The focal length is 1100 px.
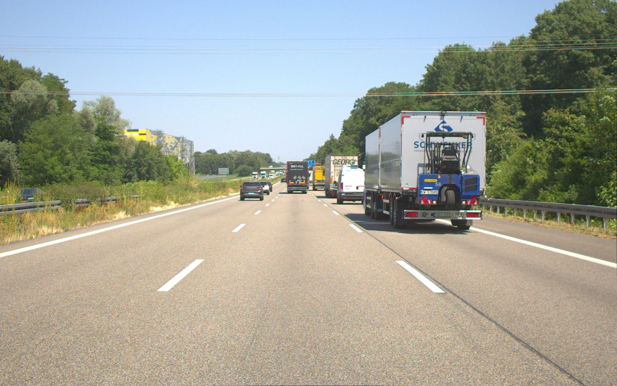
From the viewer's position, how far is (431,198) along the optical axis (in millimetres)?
31042

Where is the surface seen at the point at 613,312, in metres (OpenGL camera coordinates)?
(3.59, -1.43, -12.89)

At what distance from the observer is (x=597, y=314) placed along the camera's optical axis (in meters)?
12.6

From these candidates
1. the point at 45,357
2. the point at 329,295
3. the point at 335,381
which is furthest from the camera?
the point at 329,295

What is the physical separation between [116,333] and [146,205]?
40.5 meters

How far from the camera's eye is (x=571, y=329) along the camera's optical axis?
11.5 meters

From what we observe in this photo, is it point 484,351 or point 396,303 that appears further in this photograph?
point 396,303

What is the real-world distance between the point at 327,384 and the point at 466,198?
888 inches

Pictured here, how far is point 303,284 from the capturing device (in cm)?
1599

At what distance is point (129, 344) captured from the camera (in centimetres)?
1011

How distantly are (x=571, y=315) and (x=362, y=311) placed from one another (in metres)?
2.38

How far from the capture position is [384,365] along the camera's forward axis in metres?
9.11

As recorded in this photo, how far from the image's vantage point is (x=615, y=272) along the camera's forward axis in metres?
18.6

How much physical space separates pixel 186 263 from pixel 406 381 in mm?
11870

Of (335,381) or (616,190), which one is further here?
(616,190)

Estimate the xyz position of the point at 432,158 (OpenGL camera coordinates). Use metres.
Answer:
(3.64, 0.89, -31.84)

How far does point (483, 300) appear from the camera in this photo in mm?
14062

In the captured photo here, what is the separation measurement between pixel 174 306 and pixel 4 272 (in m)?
5.47

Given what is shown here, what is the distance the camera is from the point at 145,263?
19664 millimetres

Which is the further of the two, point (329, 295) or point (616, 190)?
point (616, 190)

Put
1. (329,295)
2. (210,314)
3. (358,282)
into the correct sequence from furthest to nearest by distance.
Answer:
(358,282)
(329,295)
(210,314)

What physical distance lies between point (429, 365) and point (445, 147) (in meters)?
22.7

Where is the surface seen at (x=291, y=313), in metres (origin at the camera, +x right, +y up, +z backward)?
(-0.17, -1.40, -12.56)
